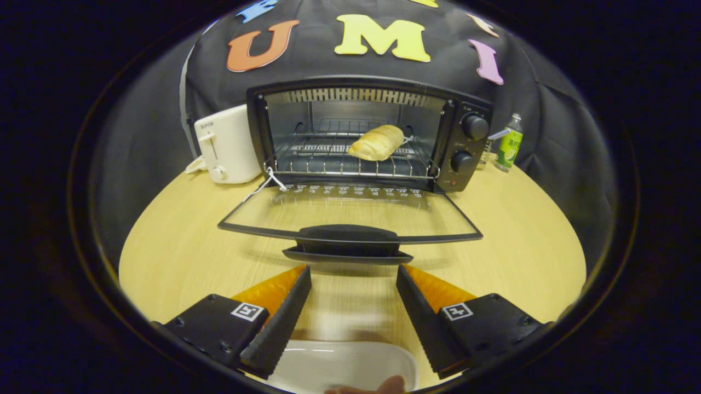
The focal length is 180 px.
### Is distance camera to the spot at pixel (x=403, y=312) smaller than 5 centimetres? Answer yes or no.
no

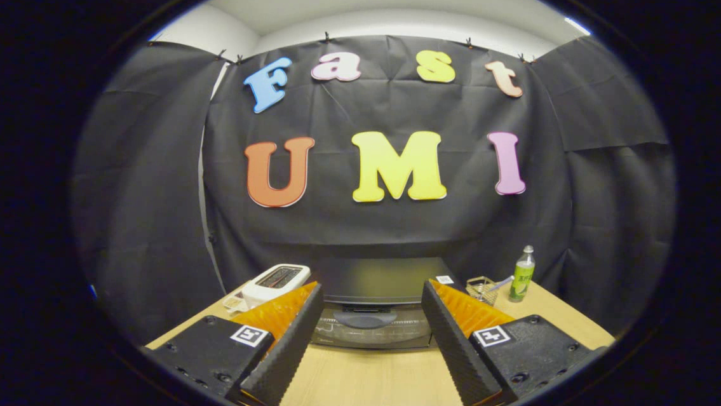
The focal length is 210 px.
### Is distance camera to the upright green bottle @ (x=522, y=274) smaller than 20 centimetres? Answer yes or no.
no

